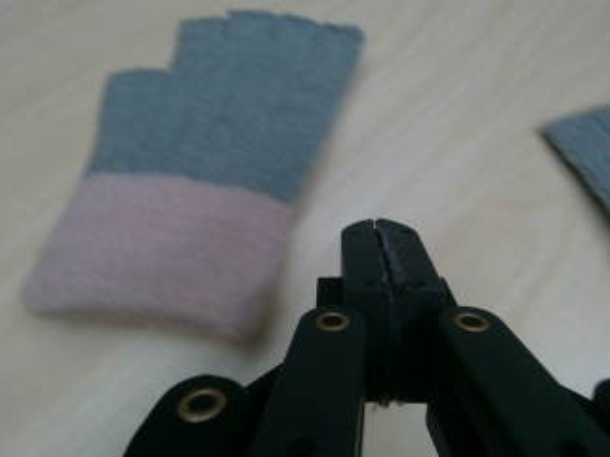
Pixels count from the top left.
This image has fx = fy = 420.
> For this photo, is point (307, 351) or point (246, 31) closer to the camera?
point (307, 351)
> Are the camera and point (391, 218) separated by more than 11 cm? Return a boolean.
true
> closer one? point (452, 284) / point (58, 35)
point (452, 284)
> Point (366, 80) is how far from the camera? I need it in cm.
20
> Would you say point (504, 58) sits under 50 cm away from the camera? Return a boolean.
true
